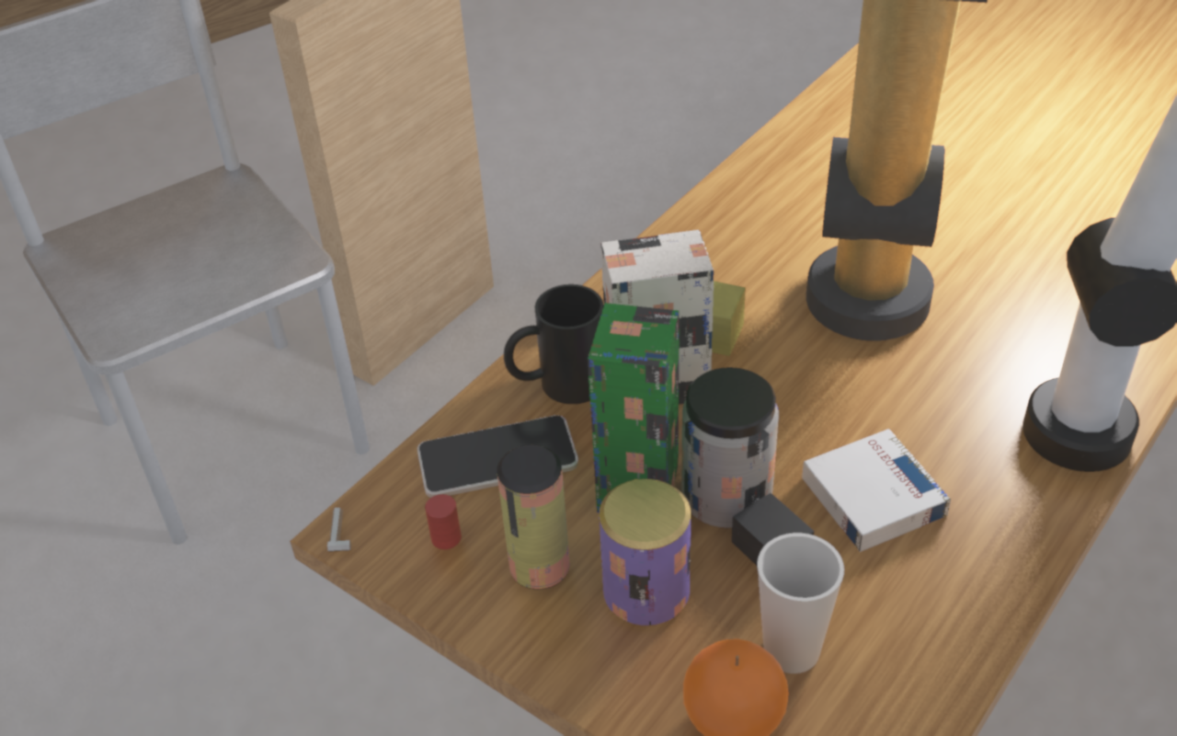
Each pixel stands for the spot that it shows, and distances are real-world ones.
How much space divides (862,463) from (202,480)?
1677 mm

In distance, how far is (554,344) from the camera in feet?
4.144

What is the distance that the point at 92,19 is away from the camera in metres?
2.201

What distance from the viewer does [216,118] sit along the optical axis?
7.952ft

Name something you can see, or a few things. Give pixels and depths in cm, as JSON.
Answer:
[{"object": "mug", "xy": [561, 342], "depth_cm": 125.8}, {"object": "can", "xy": [645, 551], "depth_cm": 104.4}]

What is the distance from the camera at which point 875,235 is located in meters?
1.290

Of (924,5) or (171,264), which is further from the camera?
(171,264)

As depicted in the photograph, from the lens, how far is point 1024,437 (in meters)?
1.255

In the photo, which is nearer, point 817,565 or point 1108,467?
point 817,565

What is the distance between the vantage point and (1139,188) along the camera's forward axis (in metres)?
1.051

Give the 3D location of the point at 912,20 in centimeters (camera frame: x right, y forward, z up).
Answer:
(25.4, 103.4, 27.2)

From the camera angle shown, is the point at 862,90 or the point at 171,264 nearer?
the point at 862,90

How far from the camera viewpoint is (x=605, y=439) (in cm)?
113.9

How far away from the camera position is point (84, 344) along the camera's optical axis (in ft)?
7.075

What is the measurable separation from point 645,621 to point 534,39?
2.866 metres

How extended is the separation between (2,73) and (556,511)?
154.7cm

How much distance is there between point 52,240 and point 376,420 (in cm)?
69.1

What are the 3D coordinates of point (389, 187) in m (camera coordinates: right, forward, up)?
(-0.378, 2.508, 0.343)
